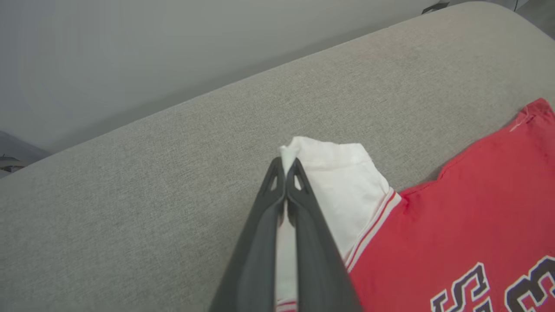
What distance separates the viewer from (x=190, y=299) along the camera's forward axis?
0.166 meters

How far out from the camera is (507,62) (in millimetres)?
314

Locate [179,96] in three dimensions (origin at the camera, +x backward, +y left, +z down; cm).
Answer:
(-49.7, 22.9, -12.4)

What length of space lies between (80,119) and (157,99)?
0.159 meters

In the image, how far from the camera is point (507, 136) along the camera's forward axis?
244mm

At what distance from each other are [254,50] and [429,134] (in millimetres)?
390

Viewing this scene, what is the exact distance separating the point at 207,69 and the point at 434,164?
1.480 ft

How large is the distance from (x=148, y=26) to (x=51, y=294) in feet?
1.231

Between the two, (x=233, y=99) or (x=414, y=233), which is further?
(x=233, y=99)

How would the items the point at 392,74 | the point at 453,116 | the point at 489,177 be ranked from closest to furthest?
the point at 489,177 < the point at 453,116 < the point at 392,74

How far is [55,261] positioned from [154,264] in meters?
0.093

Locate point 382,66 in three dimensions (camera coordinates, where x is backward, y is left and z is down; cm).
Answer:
(-29.7, -15.1, -11.7)

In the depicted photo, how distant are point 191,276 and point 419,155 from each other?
0.255 meters

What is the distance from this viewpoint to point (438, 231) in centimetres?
19.4

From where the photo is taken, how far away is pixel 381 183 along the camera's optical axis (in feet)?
0.584

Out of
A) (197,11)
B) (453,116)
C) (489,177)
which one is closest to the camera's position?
(489,177)

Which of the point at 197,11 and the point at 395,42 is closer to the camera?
the point at 395,42

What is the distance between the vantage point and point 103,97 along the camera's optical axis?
0.417m

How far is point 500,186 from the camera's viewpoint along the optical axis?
217 millimetres

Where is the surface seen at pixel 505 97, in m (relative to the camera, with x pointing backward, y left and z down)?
(-0.277, -0.318, -0.071)

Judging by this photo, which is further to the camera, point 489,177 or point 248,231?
point 489,177

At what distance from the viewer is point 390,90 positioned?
0.891 feet

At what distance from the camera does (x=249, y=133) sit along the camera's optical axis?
0.238m
